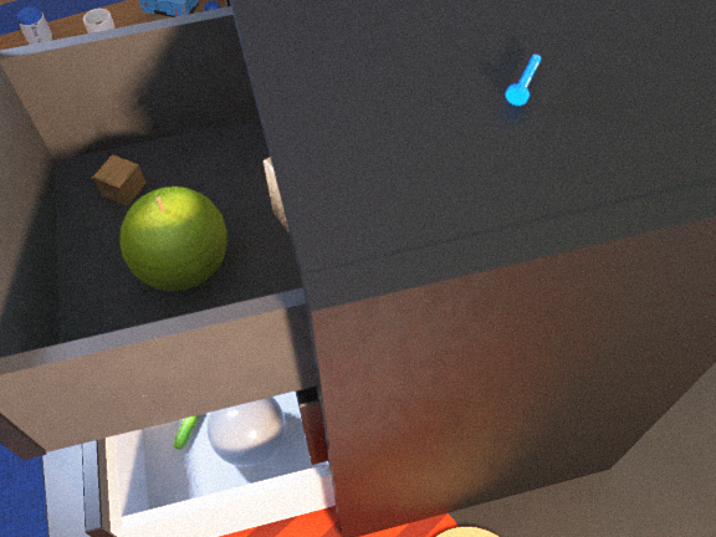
<question>The bolt at x=520, y=90 is how far from the camera (inches)? Round it. Leave out the unit.</question>
<answer>12</answer>
<question>The plug at x=185, y=431 is how far from the camera (inches)? Round it. Leave out the unit.</question>
<answer>25</answer>
<question>The ball at x=246, y=431 is how far from the camera (inches)? Round it. Leave out the unit.</question>
<answer>22</answer>
<question>The block at x=119, y=179 is how far from the camera (inches)? Round it. Leave out the unit.</question>
<answer>17</answer>
<question>The spot at x=598, y=444 is how far from the camera (inches)? Round it. Leave out the unit.</question>
<answer>21</answer>
